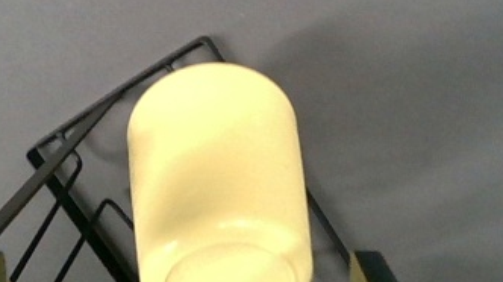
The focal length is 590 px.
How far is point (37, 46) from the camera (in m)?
0.345
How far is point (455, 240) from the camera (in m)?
0.343
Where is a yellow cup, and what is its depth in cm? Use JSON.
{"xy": [218, 202], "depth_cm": 18.4}
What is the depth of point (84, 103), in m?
0.350
